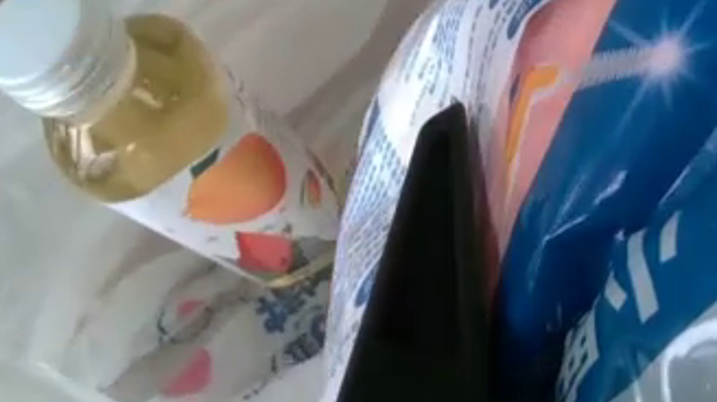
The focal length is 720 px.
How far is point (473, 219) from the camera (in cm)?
9.1
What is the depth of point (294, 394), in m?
0.285
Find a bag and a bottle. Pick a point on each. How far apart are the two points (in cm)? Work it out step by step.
Bag: at (42, 306), depth ≈ 33.8 cm
Bottle: at (162, 143), depth ≈ 23.4 cm
Difference in the image plane ≈ 12.2 cm
Depth difference = 33.8 - 23.4 = 10.4 cm
Total distance = √(difference in the image plane² + depth difference²) = √(12.2² + 10.4²) = 16.0 cm
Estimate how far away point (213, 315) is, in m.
0.353
